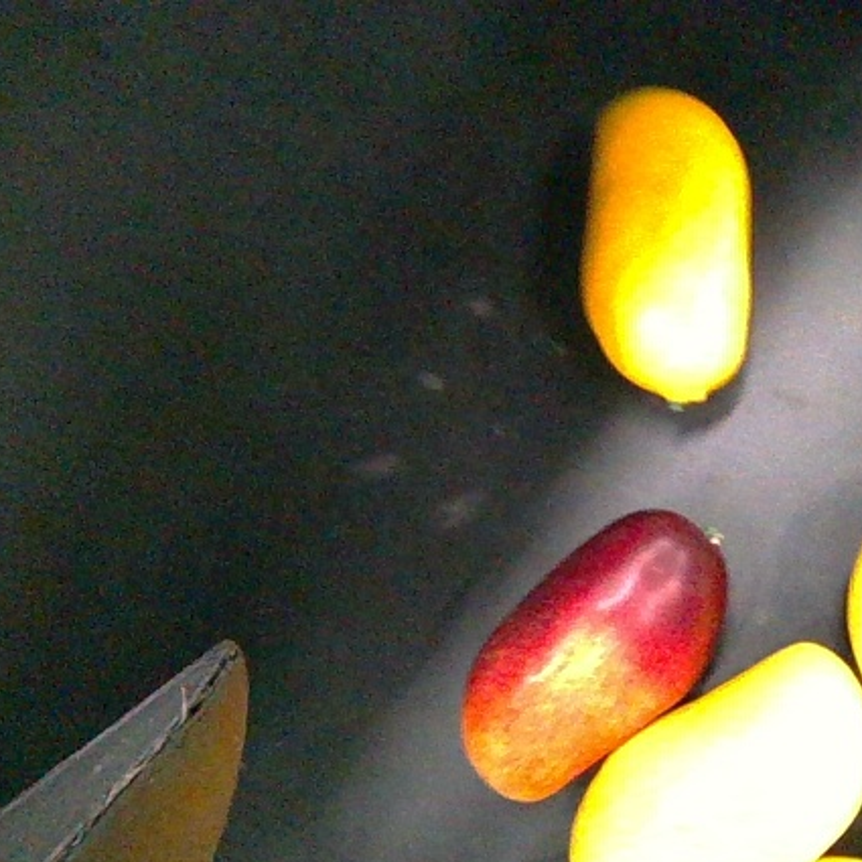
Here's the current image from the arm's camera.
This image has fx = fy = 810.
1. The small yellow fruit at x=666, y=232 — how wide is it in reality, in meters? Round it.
0.06 meters
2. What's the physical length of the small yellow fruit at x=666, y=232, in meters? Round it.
0.11 meters
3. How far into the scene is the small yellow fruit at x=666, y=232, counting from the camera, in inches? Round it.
11 inches
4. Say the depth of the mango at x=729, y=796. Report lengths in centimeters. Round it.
24 centimeters
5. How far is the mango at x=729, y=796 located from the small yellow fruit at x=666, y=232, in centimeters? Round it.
18 centimeters
